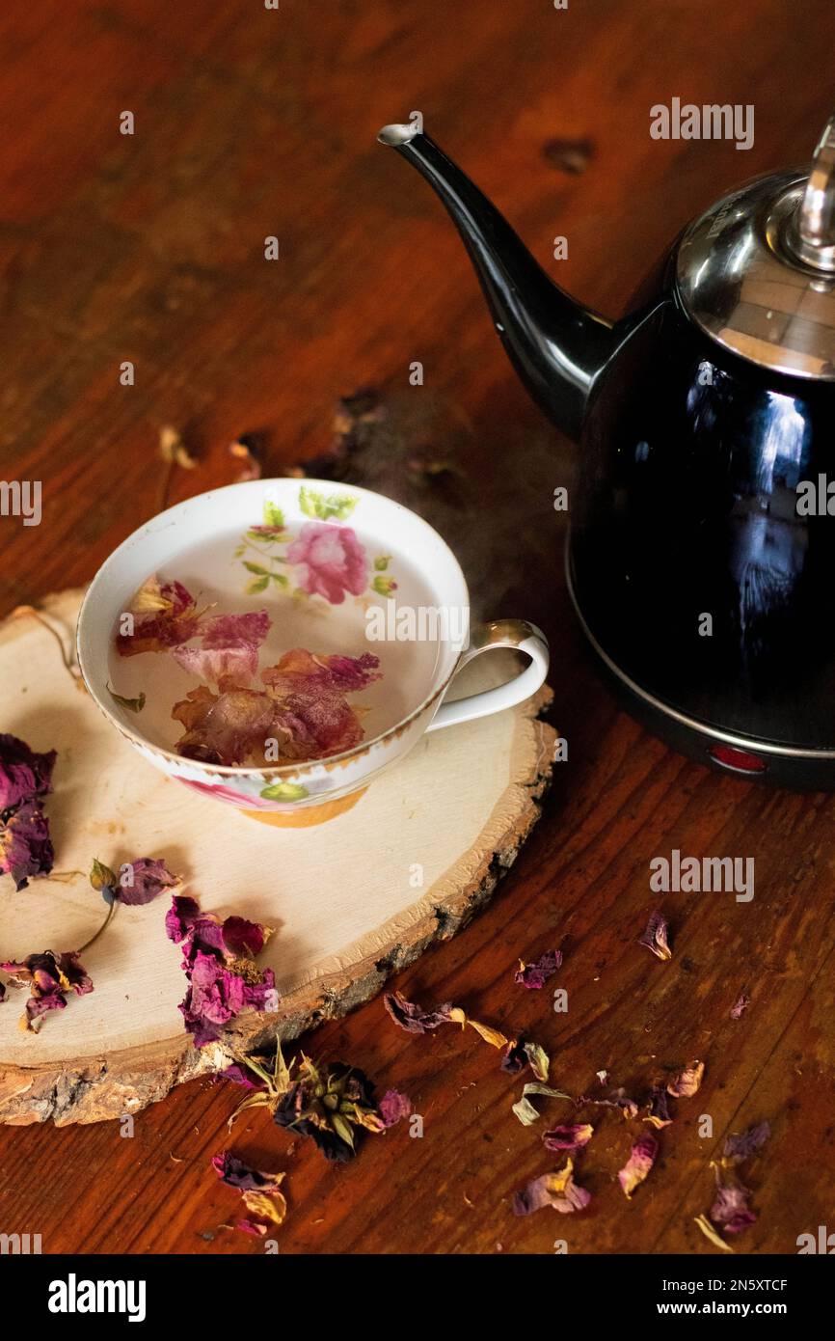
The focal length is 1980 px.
Prompt: How wide is the teacup at pixel (311, 608) from the gripper's point of view?
Response: 8.6 centimeters

Prompt: How far off is the kettle spout from whoever took this picture?
Response: 49.4 centimeters

Prompt: I'm wondering how far the teacup handle at pixel (502, 691) is from the teacup at pixel (311, 608).
Response: 5.7 centimeters

